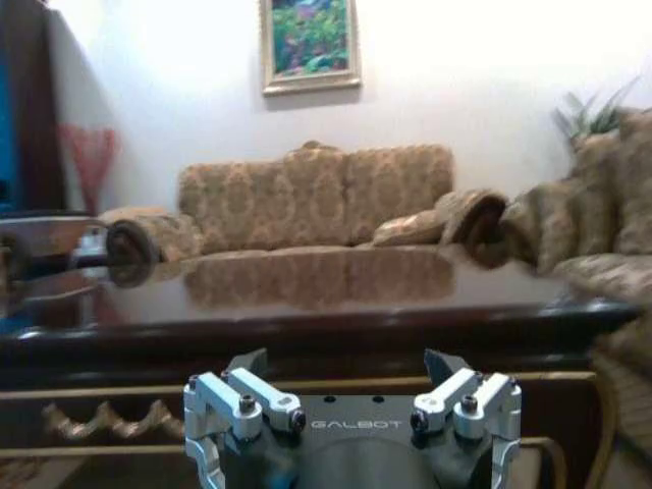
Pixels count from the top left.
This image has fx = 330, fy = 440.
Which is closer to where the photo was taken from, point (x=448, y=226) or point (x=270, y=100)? Point (x=448, y=226) is the nearer one.
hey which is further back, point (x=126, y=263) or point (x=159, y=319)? The more distant is point (x=126, y=263).
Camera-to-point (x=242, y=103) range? Approximately 2.75 m.
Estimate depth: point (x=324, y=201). The depth is 2.41 m.
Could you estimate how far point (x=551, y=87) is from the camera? The depth is 2.56 m.
